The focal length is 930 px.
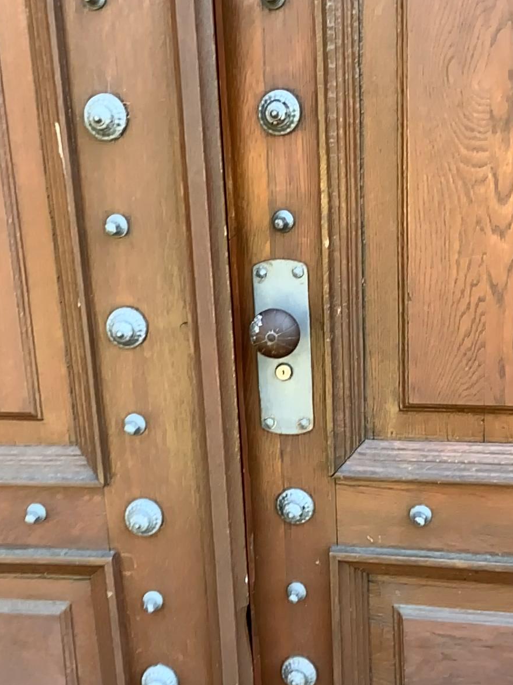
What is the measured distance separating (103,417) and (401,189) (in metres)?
0.57

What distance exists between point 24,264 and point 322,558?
2.14 ft

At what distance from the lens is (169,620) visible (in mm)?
1504

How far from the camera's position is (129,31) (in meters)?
1.28

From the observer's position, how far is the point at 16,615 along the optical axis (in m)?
1.57

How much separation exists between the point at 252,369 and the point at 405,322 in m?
0.25

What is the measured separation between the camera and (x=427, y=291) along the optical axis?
1.36 m

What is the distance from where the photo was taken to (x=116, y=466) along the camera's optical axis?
1455mm

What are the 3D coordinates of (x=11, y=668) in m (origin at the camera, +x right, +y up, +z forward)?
(-0.42, -0.56, 1.59)

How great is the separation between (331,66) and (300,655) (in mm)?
935

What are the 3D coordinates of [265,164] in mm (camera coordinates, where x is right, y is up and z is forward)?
(13, 259, 1359)

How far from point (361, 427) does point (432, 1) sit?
0.62m

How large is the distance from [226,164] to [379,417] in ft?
1.47

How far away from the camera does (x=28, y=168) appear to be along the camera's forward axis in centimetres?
135

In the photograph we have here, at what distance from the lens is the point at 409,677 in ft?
4.96

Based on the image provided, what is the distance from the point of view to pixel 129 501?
1.46 metres

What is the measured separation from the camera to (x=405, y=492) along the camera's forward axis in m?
1.43

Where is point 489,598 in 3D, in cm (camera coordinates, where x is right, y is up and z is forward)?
(36, -40, 145)
